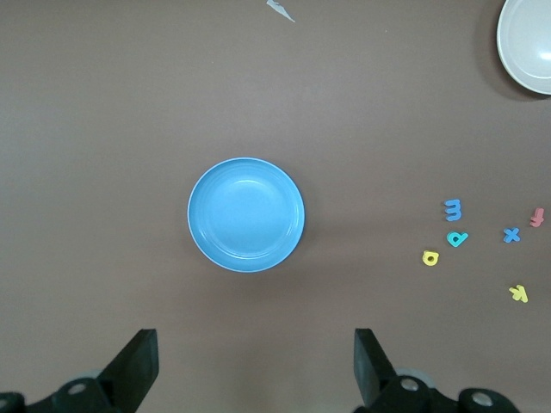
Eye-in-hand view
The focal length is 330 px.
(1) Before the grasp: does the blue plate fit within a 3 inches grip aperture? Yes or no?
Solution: No
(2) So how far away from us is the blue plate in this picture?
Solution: About 23 inches
